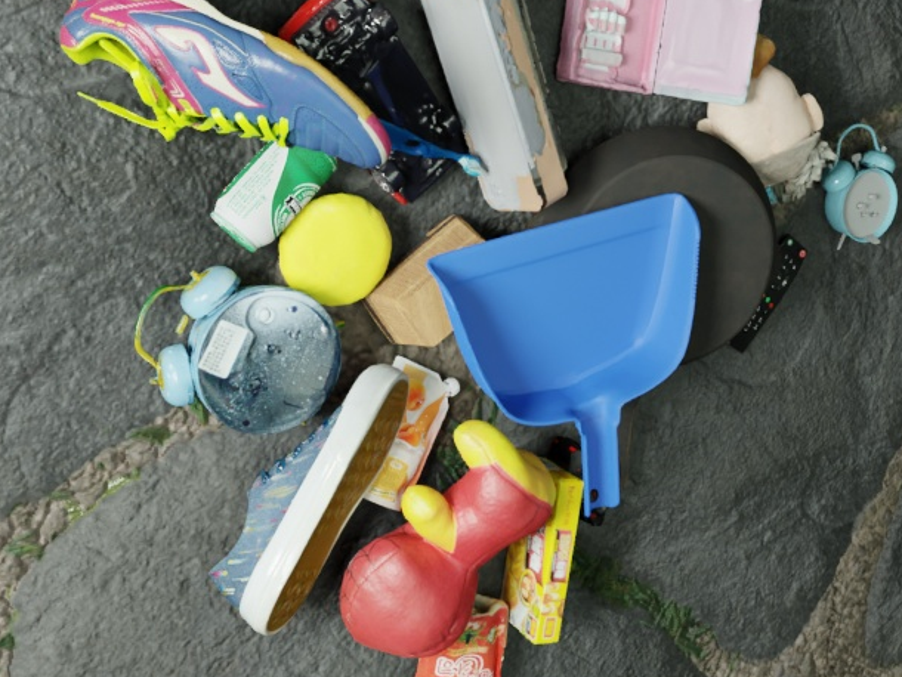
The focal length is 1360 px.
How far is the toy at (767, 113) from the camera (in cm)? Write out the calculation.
Endpoints: (708, 103), (807, 191)
Physical size ≈ 12.3 cm
Size in pixels = √((807 - 708)² + (191 - 103)²) = 132 px
Distance = focal length · physical size / size in pixels = 1360 · 12.3 / 132 = 126.7 cm
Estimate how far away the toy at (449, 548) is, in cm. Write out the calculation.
Endpoints: (518, 449), (365, 646)
Physical size ≈ 21.1 cm
Size in pixels = √((518 - 365)² + (646 - 449)²) = 249 px
Distance = focal length · physical size / size in pixels = 1360 · 21.1 / 249 = 115.2 cm
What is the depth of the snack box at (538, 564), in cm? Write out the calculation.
Endpoints: (556, 463), (528, 640)
Physical size ≈ 16.2 cm
Size in pixels = √((556 - 528)² + (640 - 463)²) = 179 px
Distance = focal length · physical size / size in pixels = 1360 · 16.2 / 179 = 123.1 cm
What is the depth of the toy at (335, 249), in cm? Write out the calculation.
Endpoints: (277, 249), (392, 249)
Physical size ≈ 9.2 cm
Size in pixels = 392 - 277 = 115 px
Distance = focal length · physical size / size in pixels = 1360 · 9.2 / 115 = 108.8 cm
